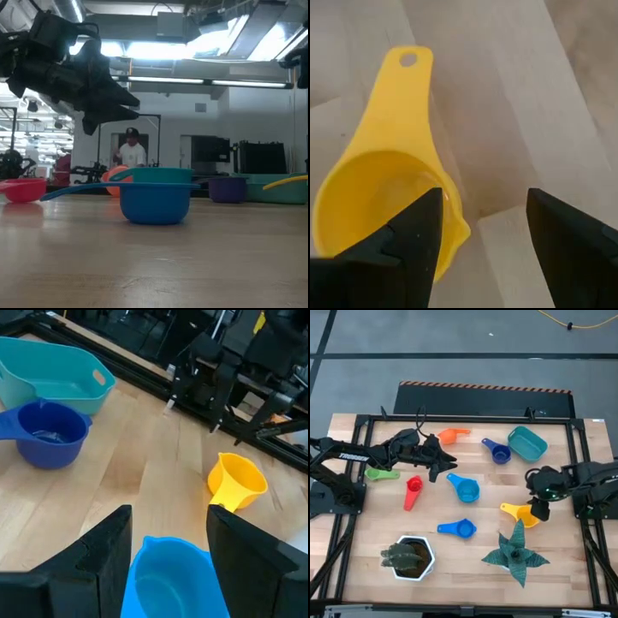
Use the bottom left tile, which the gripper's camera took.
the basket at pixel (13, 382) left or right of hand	left
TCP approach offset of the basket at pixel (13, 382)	232 millimeters
